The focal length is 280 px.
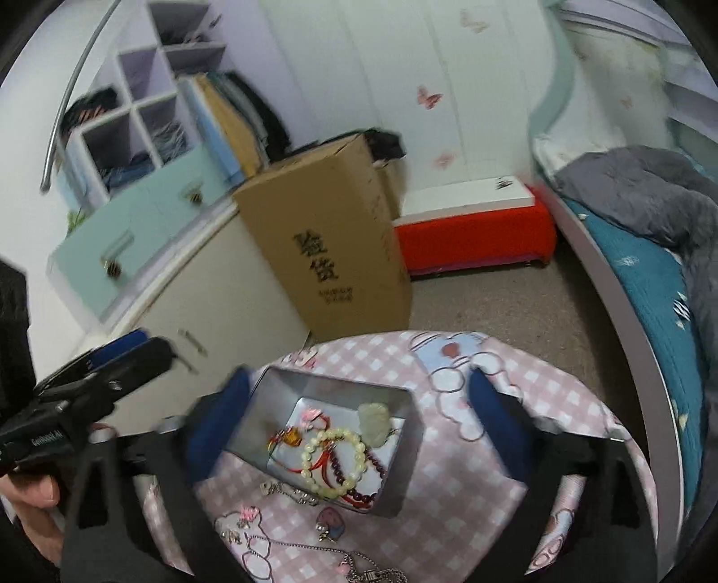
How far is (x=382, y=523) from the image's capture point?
0.542 feet

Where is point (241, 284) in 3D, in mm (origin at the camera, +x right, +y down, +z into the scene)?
(-419, -31, 935)

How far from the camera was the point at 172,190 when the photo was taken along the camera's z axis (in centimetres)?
75.0

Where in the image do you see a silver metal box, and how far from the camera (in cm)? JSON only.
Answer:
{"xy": [278, 386], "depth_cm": 25.8}

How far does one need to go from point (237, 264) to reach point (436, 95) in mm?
1189

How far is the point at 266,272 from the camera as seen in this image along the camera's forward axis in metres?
1.066

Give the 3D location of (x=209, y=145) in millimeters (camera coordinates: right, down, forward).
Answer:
(-587, -583, 871)

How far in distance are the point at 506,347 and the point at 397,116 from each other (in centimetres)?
132.8

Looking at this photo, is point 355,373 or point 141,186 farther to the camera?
point 141,186

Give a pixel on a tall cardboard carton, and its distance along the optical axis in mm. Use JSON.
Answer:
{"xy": [328, 242], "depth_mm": 937}

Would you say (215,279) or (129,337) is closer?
(129,337)

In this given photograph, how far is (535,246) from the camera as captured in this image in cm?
112.0

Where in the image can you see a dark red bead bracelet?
(359, 491)

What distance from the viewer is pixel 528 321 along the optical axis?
1026 mm

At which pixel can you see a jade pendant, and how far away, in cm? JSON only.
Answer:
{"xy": [375, 424], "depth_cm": 22.3}

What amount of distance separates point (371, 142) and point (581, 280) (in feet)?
3.923

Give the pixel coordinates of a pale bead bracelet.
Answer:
[334,462]

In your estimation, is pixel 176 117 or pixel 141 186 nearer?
pixel 141 186

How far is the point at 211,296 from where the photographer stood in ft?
2.641

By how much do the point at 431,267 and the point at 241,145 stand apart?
1.041 meters

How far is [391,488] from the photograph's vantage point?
0.150 metres

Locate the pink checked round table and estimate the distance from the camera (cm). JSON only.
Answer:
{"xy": [458, 485], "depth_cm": 17.1}

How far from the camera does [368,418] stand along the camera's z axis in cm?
22.4
